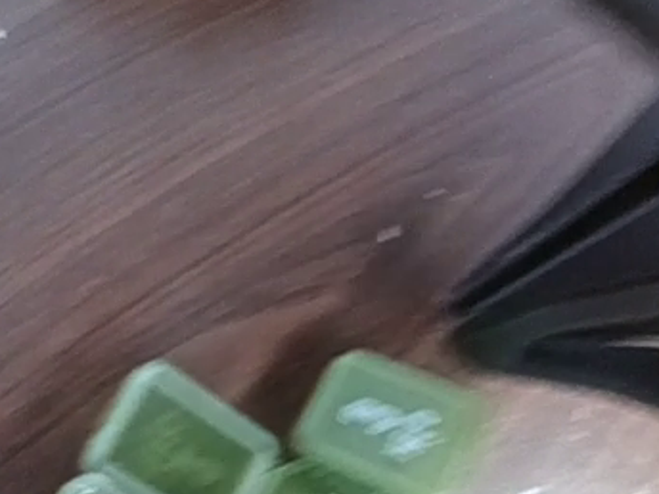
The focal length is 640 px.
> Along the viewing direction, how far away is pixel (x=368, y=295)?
About 19.0 cm from the camera.
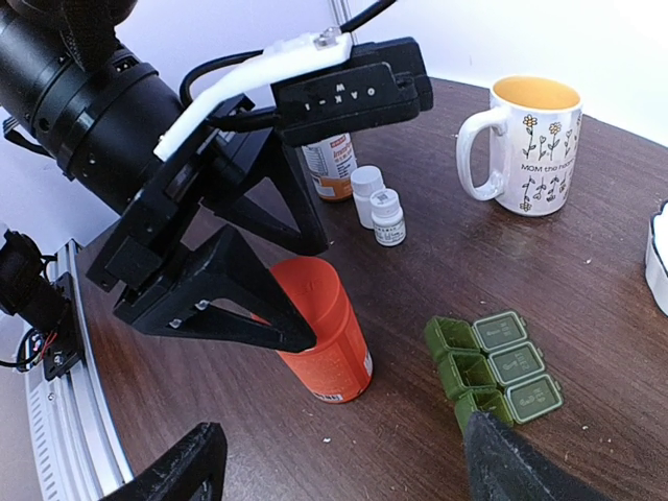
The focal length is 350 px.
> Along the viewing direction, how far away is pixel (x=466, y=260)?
About 30.5 cm from the camera.
